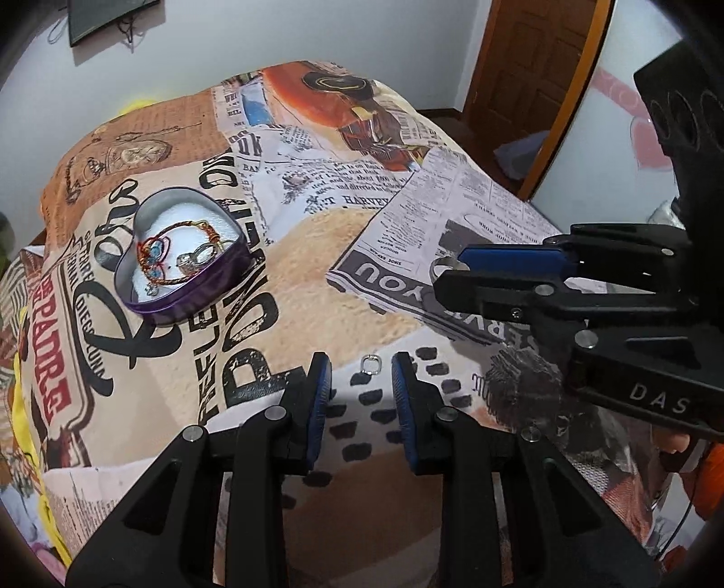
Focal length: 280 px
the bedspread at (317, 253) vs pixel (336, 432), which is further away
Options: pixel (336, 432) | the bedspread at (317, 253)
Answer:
the bedspread at (317, 253)
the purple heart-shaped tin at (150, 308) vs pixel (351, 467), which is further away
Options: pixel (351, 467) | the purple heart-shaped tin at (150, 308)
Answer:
the purple heart-shaped tin at (150, 308)
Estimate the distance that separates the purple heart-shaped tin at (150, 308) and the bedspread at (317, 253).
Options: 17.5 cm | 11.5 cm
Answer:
11.5 cm
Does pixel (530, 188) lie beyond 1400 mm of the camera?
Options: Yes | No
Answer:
No
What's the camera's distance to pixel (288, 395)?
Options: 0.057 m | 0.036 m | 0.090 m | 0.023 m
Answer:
0.090 m
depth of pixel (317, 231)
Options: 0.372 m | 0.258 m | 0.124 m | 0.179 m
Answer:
0.179 m
